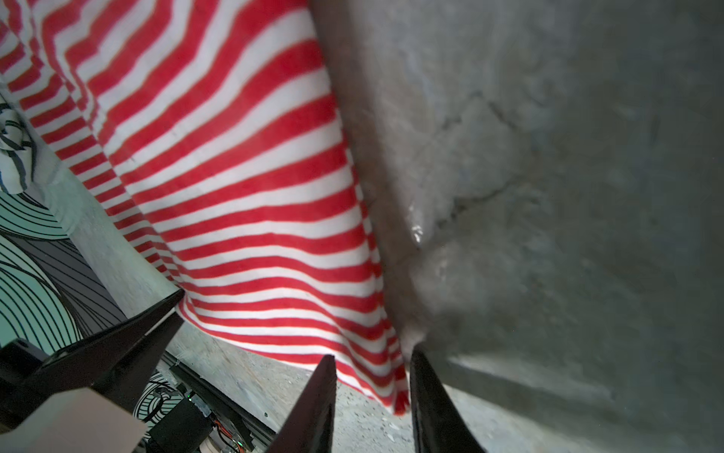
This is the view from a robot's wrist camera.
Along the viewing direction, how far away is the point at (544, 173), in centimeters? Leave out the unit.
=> 5.0
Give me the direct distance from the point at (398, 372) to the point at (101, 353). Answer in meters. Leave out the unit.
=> 0.181
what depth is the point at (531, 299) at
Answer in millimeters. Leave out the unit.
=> 63
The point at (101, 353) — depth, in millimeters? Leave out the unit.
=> 152
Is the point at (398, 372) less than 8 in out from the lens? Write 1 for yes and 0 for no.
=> 1
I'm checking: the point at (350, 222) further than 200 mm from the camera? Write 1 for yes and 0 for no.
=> 0
